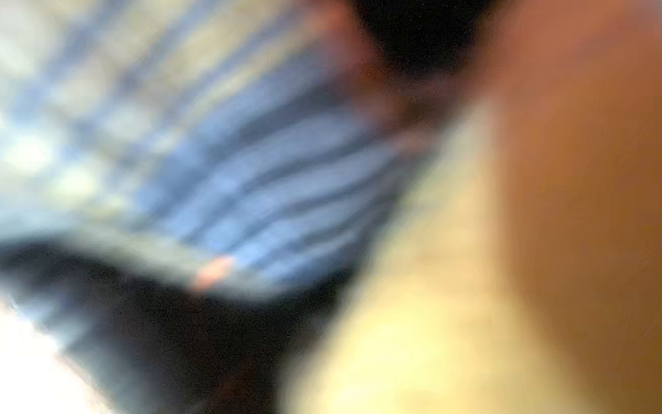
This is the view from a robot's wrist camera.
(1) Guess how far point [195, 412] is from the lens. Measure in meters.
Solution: 0.07
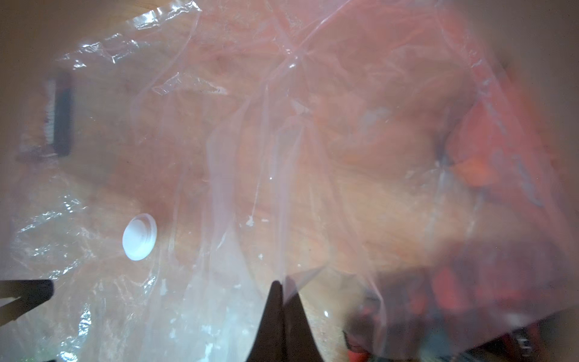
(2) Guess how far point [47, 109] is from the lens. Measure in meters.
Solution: 0.35
